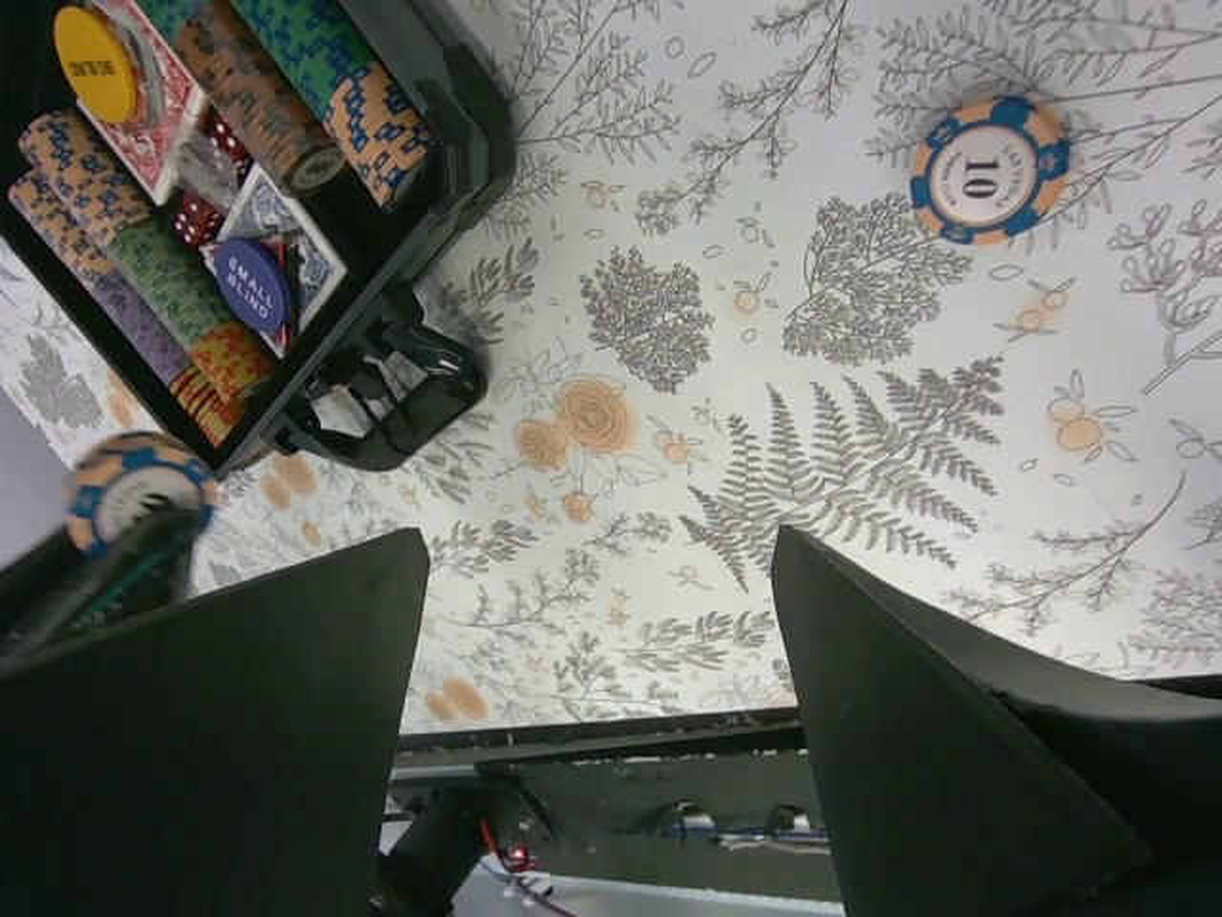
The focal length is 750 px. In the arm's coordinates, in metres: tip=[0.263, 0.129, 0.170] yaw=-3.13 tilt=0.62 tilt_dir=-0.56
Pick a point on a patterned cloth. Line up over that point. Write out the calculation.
Patterned cloth: pixel (715, 306)
Where the gripper would land: (830, 300)
Gap right in the picture ≈ -0.043 m
Gap up in the picture ≈ -0.011 m
Picture right, in the arm's axes = (cos(yaw), sin(yaw)) = (cos(-3.13), sin(-3.13)) = (-1.000, -0.012)
Picture up, in the arm's axes = (-sin(yaw), cos(yaw)) = (0.012, -1.000)
Move = gap right · picture right + gap up · picture up = -0.043 · (-1.000, -0.012) + (-0.011) · (0.012, -1.000) = (0.043, 0.012) m
Goal = tip + move = (0.263, 0.129) + (0.043, 0.012) = (0.306, 0.141) m
Length of the move = √(0.043² + 0.012²) = 0.045 m
Already lined up (within 0.02 m)? 0.045 ≥ 0.02, so no
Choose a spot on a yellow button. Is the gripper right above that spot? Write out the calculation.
Yellow button: pixel (96, 62)
Where the gripper would land: (830, 300)
Gap right in the picture ≈ -0.337 m
Gap up in the picture ≈ 0.068 m
Picture right, in the arm's axes = (cos(yaw), sin(yaw)) = (cos(-3.13), sin(-3.13)) = (-1.000, -0.012)
Picture up, in the arm's axes = (-sin(yaw), cos(yaw)) = (0.012, -1.000)
Move = gap right · picture right + gap up · picture up = -0.337 · (-1.000, -0.012) + 0.068 · (0.012, -1.000) = (0.338, -0.064) m
Goal = tip + move = (0.263, 0.129) + (0.338, -0.064) = (0.601, 0.065) m
Length of the move = √(0.338² + (-0.064)²) = 0.344 m
Lined up (within 0.02 m)? 0.344 ≥ 0.02, so no
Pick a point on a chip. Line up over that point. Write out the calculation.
Chip: pixel (990, 167)
Where the gripper would land: (830, 300)
Gap right in the picture ≈ 0.043 m
Gap up in the picture ≈ 0.052 m
Picture right, in the arm's axes = (cos(yaw), sin(yaw)) = (cos(-3.13), sin(-3.13)) = (-1.000, -0.012)
Picture up, in the arm's axes = (-sin(yaw), cos(yaw)) = (0.012, -1.000)
Move = gap right · picture right + gap up · picture up = 0.043 · (-1.000, -0.012) + 0.052 · (0.012, -1.000) = (-0.042, -0.053) m
Goal = tip + move = (0.263, 0.129) + (-0.042, -0.053) = (0.221, 0.076) m
Length of the move = √((-0.042)² + (-0.053)²) = 0.068 m
Already lined up (within 0.02 m)? 0.068 ≥ 0.02, so no
